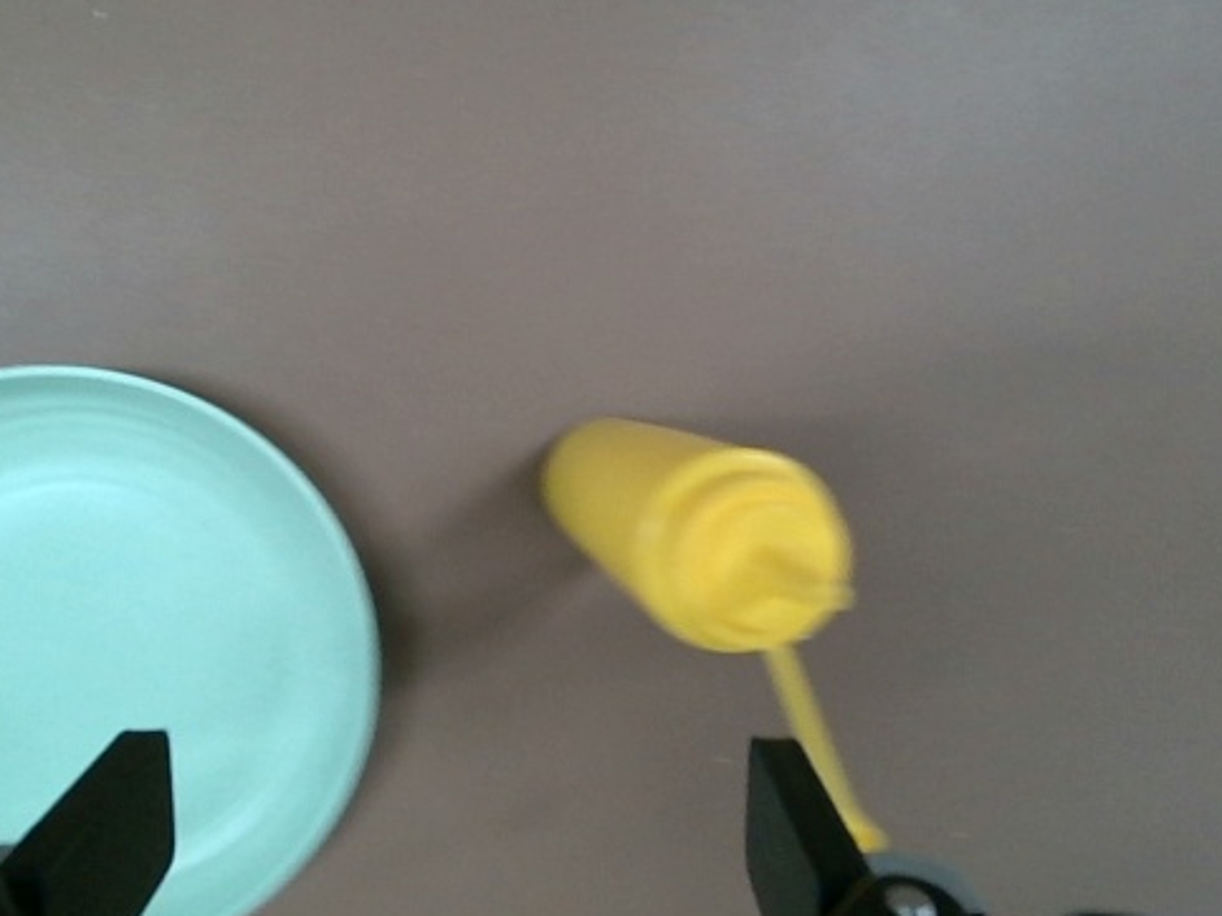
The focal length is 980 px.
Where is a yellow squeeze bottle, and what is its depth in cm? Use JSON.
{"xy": [722, 537], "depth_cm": 21.1}
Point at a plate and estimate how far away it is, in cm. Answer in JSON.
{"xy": [31, 563], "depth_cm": 32.2}
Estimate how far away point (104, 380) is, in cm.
30.4
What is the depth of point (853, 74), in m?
0.362
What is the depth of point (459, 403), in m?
0.347
